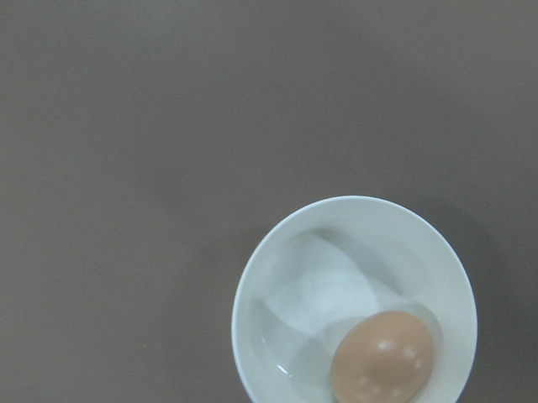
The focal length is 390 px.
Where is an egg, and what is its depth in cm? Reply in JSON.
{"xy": [383, 358], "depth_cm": 19.5}
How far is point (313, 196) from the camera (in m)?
0.237
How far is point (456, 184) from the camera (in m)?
0.250
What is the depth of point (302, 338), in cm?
21.9
